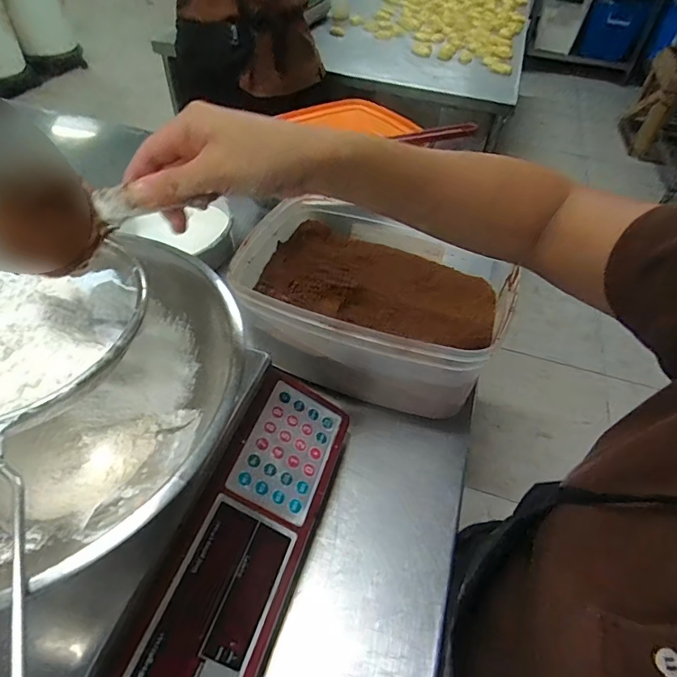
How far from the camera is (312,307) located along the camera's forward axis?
580mm

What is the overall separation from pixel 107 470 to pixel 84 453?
0.022m

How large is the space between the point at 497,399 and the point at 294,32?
1184mm

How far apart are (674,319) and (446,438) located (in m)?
0.278

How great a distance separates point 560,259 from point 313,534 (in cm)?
32.5

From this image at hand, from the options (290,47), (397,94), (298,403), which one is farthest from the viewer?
(397,94)

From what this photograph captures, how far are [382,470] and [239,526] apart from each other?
170 millimetres

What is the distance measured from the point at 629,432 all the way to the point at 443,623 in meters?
0.230

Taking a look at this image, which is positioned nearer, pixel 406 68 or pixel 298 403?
pixel 298 403

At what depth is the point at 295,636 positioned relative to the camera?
38.3 cm

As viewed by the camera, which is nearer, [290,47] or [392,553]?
[392,553]

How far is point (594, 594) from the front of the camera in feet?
0.749

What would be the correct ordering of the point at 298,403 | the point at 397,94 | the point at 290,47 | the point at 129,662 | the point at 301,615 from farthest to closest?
the point at 397,94 → the point at 290,47 → the point at 298,403 → the point at 301,615 → the point at 129,662

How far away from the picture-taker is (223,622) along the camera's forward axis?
344mm

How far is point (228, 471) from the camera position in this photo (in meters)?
0.394

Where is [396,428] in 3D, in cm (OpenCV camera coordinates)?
(6.6, 10.3, 52.0)

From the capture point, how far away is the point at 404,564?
0.422 m

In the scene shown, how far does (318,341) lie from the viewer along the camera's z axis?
0.473m

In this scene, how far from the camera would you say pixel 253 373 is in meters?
0.437

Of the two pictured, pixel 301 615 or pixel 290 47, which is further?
pixel 290 47

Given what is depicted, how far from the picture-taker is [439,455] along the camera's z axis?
50.3 cm

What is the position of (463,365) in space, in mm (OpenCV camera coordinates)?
(119, 26, 435)

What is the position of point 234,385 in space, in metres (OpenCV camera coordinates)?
(-0.066, 0.030, 0.291)
